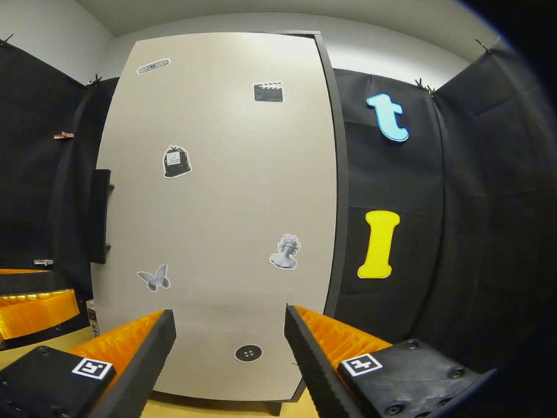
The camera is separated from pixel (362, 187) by 85.7 cm.
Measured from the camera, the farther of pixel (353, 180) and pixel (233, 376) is pixel (353, 180).
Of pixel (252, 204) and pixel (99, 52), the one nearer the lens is pixel (252, 204).
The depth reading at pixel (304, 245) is 29.3 cm.
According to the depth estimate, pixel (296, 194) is 29.8 cm from the camera.
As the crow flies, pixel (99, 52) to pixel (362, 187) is 199.3 cm.
